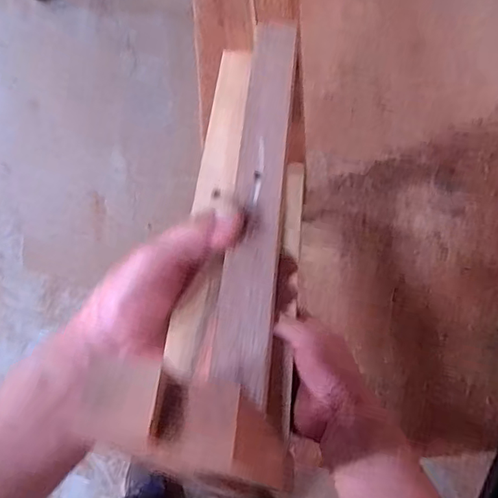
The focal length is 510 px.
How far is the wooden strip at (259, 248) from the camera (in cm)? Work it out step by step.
Edge pixels: (268, 24), (239, 383)
Physical size ~ 22.4 cm
Apparent size = sqrt((268 - 239)**2 + (383 - 24)**2) = 360 px
Distance from the camera = focal length * physical size / apparent size = 510 * 22.4 / 360 = 31.7 cm
